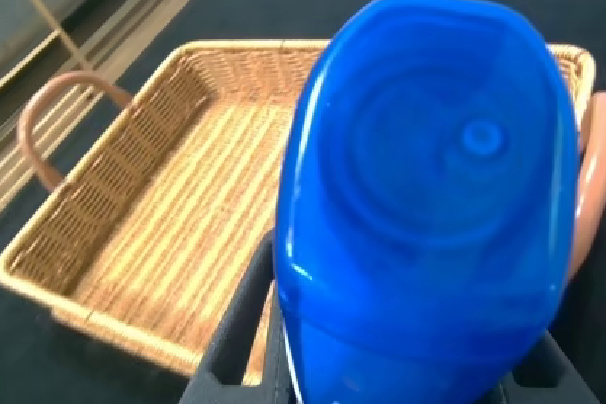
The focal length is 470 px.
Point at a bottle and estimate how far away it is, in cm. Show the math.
Position in the image: (425, 218)
Endpoints: (276, 213), (570, 240)
Size in pixels = √((570 − 276)² + (240 − 213)²) = 295 px
Physical size ≈ 4.1 cm
Depth = focal length × physical size ÷ size in pixels = 470 × 4.1 ÷ 295 = 6.5 cm
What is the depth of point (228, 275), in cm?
38.4
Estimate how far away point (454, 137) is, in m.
0.06
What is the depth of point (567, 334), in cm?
29.5
